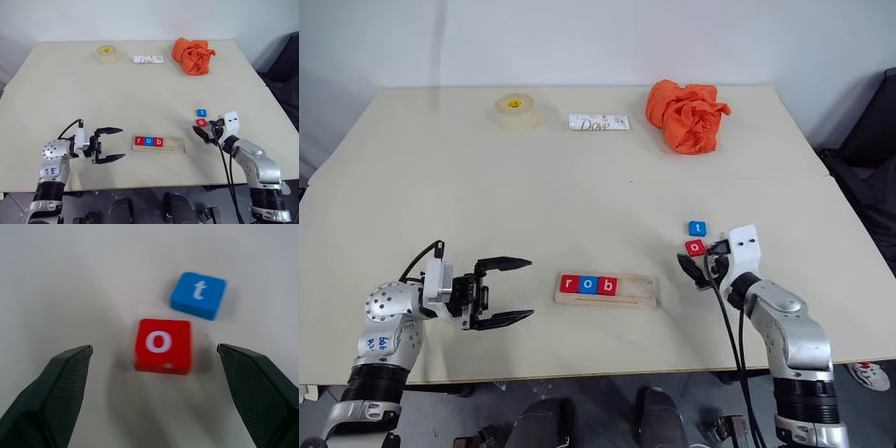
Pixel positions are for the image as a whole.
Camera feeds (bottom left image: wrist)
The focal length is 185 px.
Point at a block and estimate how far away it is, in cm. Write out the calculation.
Pixel: (163, 345)
Opposite edges: (135, 345), (190, 348)
Apparent size = √((190 − 135)² + (348 − 345)²) = 55 px
Physical size ≈ 3.2 cm
Distance from the camera = focal length × physical size / apparent size = 185 × 3.2 / 55 = 10.8 cm
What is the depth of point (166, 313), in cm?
13.1
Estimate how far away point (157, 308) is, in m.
0.134
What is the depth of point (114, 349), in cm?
12.1
